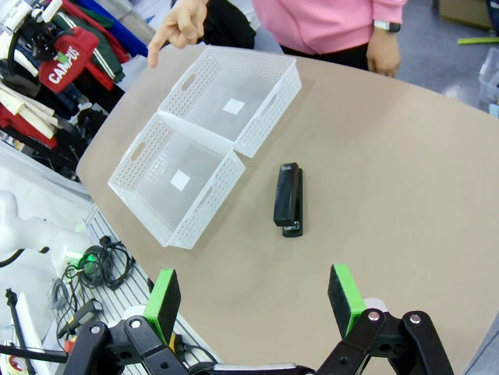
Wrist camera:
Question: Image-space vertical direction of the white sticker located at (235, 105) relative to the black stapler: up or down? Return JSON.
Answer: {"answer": "up"}

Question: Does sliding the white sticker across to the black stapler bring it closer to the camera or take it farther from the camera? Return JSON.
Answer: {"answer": "closer"}

